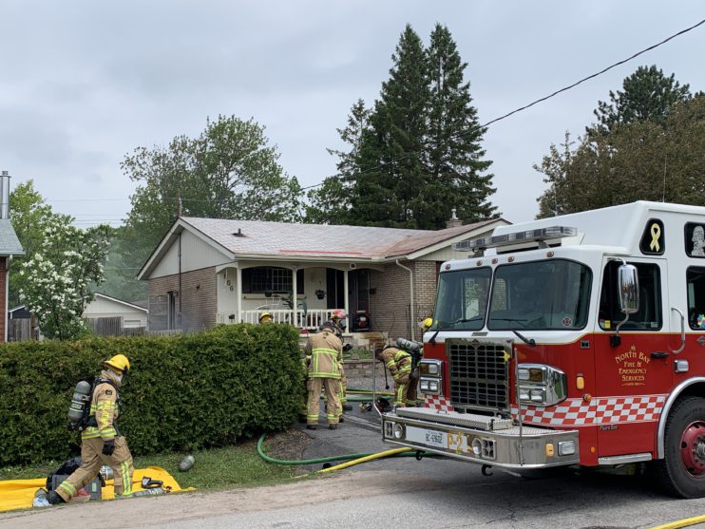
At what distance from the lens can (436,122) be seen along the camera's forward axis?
45.6 meters

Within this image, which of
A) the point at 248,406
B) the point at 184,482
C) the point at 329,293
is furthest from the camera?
the point at 329,293

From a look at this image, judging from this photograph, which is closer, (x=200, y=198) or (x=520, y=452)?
(x=520, y=452)

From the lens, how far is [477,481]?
7557 millimetres

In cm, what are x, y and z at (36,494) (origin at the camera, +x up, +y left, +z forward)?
(-242, 333, 740)

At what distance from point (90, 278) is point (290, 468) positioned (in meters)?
13.8

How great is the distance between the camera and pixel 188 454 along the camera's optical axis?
387 inches

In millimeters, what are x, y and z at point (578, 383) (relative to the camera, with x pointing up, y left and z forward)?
(-1001, -1902, 5938)

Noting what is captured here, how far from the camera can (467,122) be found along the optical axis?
46027 millimetres

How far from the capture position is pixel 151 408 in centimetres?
961

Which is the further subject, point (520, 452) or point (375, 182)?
point (375, 182)

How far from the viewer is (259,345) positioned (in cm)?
1045

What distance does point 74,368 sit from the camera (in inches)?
362

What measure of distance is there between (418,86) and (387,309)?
85.8ft

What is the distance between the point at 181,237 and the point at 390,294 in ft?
26.5

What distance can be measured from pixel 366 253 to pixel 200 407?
44.0ft

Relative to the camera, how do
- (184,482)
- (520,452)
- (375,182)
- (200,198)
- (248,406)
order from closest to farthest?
(520,452)
(184,482)
(248,406)
(375,182)
(200,198)

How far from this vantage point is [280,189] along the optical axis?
52927 millimetres

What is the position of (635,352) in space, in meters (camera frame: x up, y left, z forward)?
(-0.79, -2.54, 6.33)

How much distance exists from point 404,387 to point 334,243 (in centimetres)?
1318

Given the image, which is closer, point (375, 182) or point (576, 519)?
point (576, 519)

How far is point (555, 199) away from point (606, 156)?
2.21 m

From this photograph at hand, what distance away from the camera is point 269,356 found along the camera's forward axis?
415 inches
